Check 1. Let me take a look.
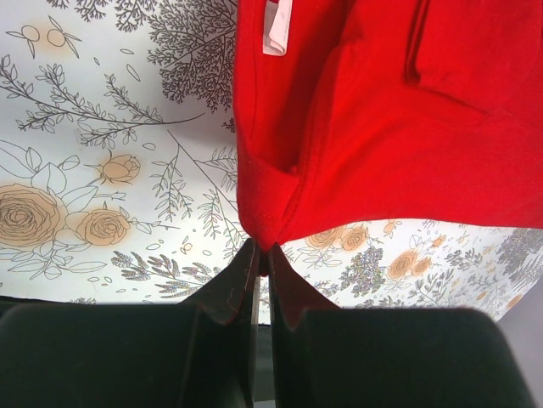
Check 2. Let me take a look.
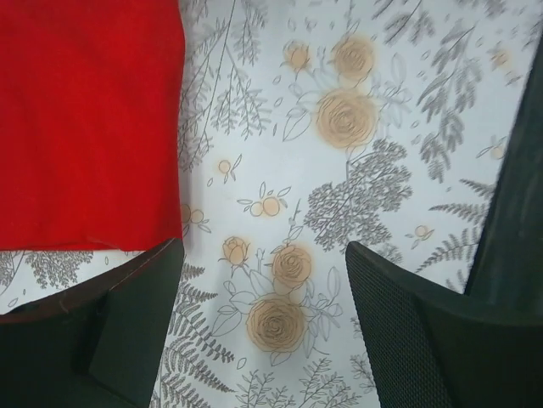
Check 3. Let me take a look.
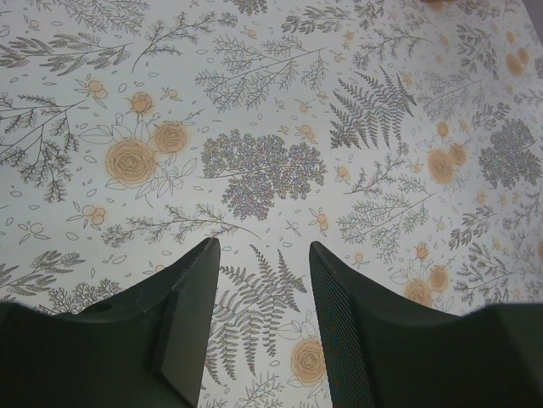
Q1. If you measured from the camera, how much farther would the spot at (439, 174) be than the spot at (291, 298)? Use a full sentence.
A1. From the viewpoint, the spot at (439, 174) is farther than the spot at (291, 298) by approximately 0.110 metres.

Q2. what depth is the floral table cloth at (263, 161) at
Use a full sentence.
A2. From where the picture was taken, the floral table cloth at (263, 161) is about 0.326 metres away.

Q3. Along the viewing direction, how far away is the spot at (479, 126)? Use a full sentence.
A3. The spot at (479, 126) sits 0.470 metres from the camera.

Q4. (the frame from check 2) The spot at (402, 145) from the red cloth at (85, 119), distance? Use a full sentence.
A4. From the spot at (402, 145) to the red cloth at (85, 119) it is 0.212 metres.

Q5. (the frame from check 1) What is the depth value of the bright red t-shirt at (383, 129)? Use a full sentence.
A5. The depth of the bright red t-shirt at (383, 129) is 0.233 metres.

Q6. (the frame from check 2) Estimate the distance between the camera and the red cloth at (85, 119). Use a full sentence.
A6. The red cloth at (85, 119) lies at roughly 0.217 metres from the camera.

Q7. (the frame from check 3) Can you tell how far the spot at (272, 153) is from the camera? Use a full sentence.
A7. The distance from the camera to the spot at (272, 153) is 0.332 metres.

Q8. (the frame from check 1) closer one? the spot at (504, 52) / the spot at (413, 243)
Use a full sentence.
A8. In the comparison between the spot at (504, 52) and the spot at (413, 243), the closer to the camera is the spot at (504, 52).

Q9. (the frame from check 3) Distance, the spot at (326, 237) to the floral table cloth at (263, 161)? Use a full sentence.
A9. The real-world distance between the spot at (326, 237) and the floral table cloth at (263, 161) is approximately 0.098 metres.

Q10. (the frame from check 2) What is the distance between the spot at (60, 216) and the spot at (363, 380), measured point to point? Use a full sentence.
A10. Taking depth into account, the spot at (60, 216) and the spot at (363, 380) are 0.233 metres apart.

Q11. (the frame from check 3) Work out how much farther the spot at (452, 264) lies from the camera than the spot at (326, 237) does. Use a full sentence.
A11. The difference in camera distance, the spot at (452, 264) minus the spot at (326, 237), is 0.061 metres.

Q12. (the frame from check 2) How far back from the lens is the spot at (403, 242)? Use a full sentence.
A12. The estimated depth of the spot at (403, 242) from the camera is 0.223 metres.

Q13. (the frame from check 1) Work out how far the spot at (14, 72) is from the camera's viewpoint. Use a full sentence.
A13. As far as I can tell, the spot at (14, 72) is 0.142 metres from the camera.

